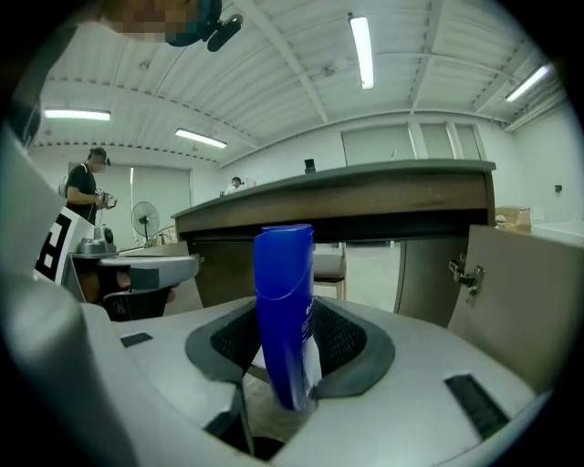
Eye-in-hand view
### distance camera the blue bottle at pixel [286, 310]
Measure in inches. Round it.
3

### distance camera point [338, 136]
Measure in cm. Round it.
263

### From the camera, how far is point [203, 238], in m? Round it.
0.37

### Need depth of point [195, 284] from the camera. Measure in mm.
411

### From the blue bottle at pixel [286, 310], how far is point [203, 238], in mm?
395

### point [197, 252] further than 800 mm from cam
No

